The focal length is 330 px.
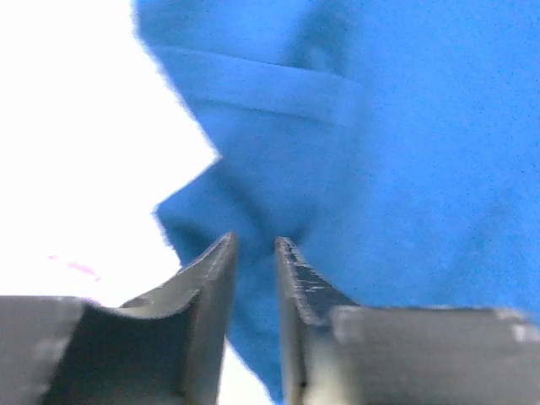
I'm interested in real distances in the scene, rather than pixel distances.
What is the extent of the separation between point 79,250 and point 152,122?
0.09 m

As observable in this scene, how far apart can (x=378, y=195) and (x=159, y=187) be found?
131 mm

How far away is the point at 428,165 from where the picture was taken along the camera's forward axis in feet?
0.64

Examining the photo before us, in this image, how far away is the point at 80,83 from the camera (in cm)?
19.4

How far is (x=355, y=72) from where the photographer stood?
0.631ft

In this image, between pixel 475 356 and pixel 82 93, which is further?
pixel 82 93

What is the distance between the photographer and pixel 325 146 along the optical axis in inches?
7.42

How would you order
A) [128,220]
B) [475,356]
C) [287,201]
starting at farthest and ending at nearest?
[128,220]
[287,201]
[475,356]

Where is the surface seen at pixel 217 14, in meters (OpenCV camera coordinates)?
(-0.028, -0.104, 0.179)

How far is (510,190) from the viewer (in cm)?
19.8

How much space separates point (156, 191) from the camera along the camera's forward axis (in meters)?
0.20

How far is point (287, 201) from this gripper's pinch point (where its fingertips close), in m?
0.04

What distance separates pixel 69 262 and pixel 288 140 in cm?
14.5

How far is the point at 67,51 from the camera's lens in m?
0.19

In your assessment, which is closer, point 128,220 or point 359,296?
point 359,296

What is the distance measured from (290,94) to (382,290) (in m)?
0.12

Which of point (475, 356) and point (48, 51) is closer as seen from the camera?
point (475, 356)

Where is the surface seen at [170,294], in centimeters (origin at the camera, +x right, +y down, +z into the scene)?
(-2.5, 2.2, 8.2)

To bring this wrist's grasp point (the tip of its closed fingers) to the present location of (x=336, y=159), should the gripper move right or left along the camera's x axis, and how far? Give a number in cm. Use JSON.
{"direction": "right", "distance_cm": 4.4}

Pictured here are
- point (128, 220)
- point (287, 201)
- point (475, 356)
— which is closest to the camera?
point (475, 356)

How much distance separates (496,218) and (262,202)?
5.60 inches

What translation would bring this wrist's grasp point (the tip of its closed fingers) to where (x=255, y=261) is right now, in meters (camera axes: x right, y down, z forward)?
(-0.001, 0.012, 0.027)

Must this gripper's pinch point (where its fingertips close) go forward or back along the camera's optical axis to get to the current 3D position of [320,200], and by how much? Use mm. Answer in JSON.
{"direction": "forward", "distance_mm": 35}

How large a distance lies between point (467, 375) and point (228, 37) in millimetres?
191

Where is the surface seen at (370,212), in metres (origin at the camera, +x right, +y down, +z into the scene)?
(0.058, 0.004, 0.187)

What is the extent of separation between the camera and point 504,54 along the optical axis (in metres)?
0.19

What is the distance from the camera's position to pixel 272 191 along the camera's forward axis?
0.601 feet
